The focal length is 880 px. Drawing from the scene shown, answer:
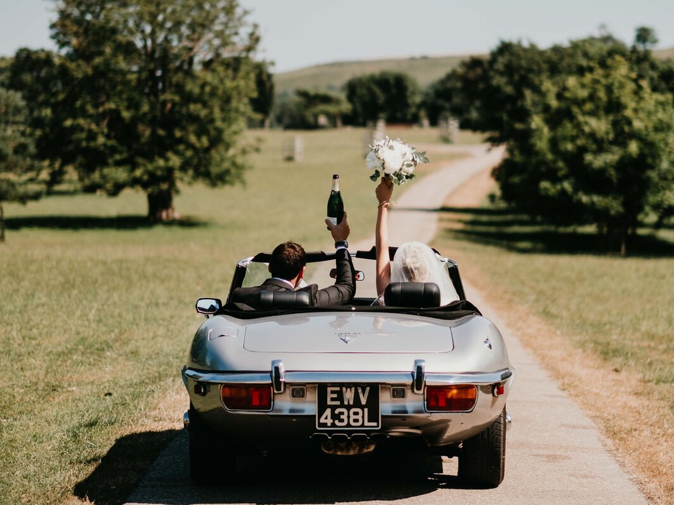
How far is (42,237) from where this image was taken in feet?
97.3

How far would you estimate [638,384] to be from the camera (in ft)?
28.1

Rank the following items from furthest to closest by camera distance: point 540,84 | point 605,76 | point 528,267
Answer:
1. point 540,84
2. point 605,76
3. point 528,267

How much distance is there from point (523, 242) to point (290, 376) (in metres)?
29.2

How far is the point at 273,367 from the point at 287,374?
8 centimetres

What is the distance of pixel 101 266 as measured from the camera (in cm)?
1810

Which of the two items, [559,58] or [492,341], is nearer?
[492,341]

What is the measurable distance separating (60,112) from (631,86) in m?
19.8

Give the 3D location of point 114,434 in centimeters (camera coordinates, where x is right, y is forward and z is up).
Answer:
(-158, 624, -129)

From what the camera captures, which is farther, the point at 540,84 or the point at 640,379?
the point at 540,84

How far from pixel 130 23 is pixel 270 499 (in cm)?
2907

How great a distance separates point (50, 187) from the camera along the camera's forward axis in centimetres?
3397

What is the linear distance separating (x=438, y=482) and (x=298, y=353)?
4.52 feet

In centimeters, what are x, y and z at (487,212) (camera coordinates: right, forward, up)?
(785, 4558, 209)

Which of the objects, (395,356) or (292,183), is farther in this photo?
(292,183)

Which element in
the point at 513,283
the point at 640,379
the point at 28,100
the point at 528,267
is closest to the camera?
the point at 640,379

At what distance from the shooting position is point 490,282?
17.6 metres

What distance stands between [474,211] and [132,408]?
3941cm

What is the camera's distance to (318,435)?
14.9 ft

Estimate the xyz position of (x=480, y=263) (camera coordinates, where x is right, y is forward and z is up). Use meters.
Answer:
(3.61, 21.97, -0.28)

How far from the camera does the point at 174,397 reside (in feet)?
24.5

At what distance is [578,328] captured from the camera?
12.0 metres

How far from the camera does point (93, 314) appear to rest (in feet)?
39.0
